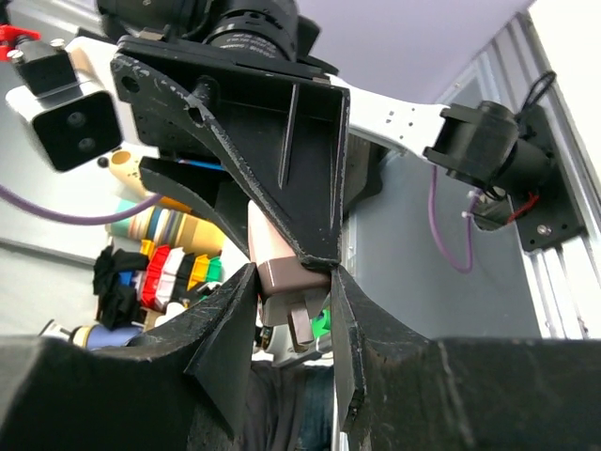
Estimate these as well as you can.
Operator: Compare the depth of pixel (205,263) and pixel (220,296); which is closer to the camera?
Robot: Pixel (220,296)
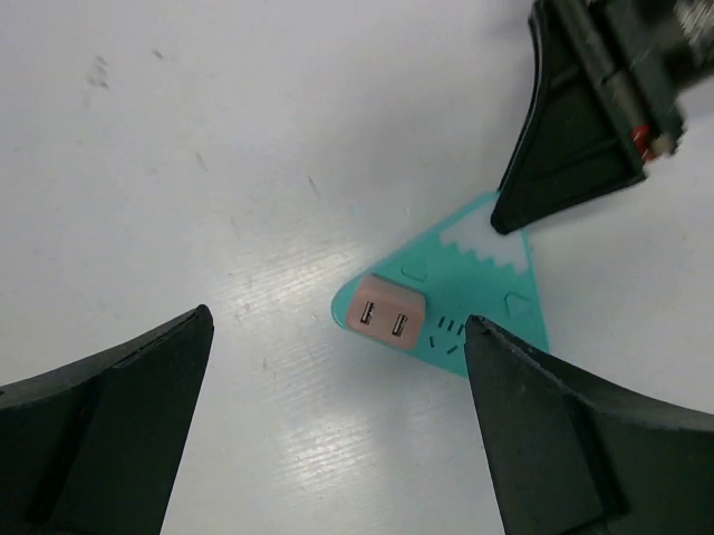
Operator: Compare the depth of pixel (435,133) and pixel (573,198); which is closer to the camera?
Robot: Pixel (573,198)
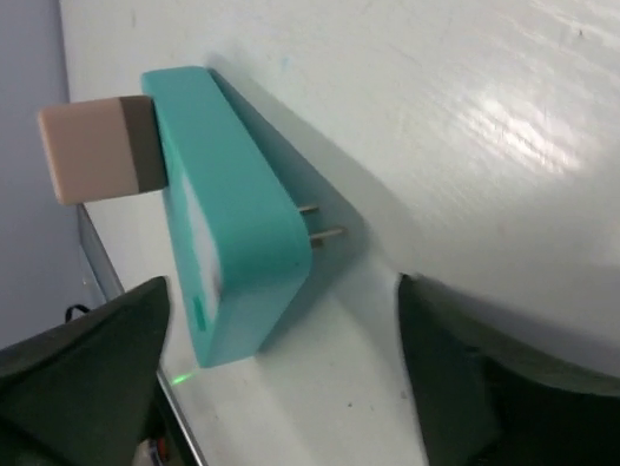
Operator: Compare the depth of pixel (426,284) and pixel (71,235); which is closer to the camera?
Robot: Pixel (426,284)
